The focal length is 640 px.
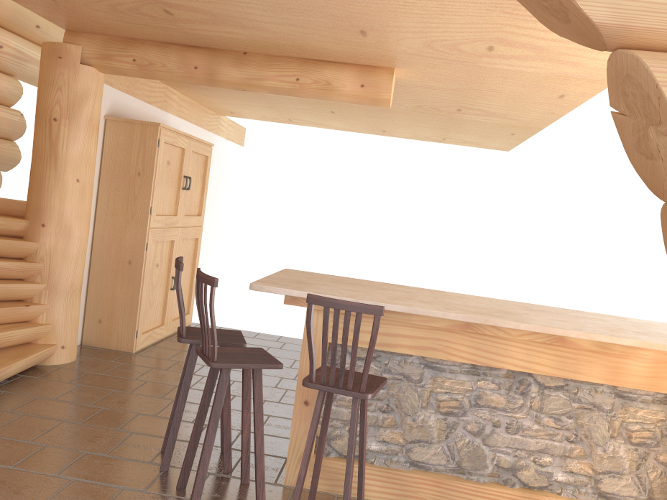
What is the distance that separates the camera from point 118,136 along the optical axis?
6619mm

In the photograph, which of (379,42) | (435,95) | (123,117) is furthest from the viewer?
(123,117)

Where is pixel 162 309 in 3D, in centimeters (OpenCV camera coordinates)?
(-199, 69, 747)

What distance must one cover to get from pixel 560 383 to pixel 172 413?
2505 millimetres

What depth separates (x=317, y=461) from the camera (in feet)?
12.0

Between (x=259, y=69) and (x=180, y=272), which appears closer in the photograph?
(x=180, y=272)

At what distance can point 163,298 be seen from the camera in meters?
7.44

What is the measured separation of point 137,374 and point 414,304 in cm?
324

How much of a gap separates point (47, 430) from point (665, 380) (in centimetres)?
402

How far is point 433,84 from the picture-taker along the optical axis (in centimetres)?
590

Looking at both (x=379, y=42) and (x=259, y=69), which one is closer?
(x=379, y=42)

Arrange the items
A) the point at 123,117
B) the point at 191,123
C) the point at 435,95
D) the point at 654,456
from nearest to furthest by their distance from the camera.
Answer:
the point at 654,456 → the point at 435,95 → the point at 123,117 → the point at 191,123

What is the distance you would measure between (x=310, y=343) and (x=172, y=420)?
4.97 feet

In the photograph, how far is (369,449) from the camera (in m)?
4.00

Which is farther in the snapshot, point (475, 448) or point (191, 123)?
point (191, 123)

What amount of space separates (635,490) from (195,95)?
22.9 ft

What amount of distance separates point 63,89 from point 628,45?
196 inches

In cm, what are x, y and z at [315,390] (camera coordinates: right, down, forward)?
(-11, 88, 397)

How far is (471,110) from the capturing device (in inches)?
274

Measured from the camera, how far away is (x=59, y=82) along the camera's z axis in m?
5.74

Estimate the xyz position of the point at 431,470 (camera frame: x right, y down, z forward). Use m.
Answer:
(0.62, 1.39, 4.00)

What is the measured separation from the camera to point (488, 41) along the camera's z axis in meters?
4.32

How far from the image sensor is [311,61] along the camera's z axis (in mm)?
5561
